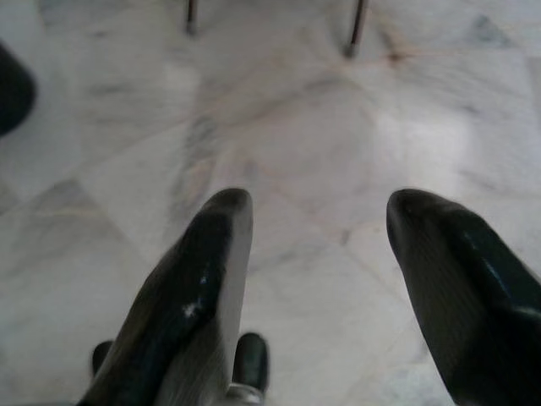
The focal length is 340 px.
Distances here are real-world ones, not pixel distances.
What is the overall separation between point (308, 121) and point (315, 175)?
5.58 inches

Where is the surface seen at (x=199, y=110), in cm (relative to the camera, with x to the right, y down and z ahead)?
(-16.5, -21.7, 84.3)

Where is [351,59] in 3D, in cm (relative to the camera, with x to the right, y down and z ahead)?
(22.2, -36.3, 89.2)

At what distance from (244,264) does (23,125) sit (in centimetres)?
98.0

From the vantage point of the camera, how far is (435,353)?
0.250 feet

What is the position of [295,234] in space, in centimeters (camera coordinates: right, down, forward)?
(6.3, 7.8, 74.5)

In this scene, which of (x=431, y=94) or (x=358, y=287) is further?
(x=431, y=94)

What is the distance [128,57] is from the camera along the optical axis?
0.88m

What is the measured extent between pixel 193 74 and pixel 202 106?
0.10 m

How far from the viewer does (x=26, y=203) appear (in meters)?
0.81

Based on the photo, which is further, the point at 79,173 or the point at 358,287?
the point at 79,173

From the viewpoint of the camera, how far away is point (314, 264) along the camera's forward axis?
71.8cm

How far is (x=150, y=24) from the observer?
90.3 centimetres

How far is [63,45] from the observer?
0.88m

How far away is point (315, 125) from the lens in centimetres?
84.5

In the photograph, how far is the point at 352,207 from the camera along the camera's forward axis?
779 millimetres

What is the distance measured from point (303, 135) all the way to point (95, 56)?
565mm

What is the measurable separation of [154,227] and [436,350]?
74.5 centimetres

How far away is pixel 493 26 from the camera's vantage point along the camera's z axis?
925 mm

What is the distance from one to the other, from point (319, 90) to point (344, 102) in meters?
0.07

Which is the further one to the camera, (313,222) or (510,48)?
(510,48)
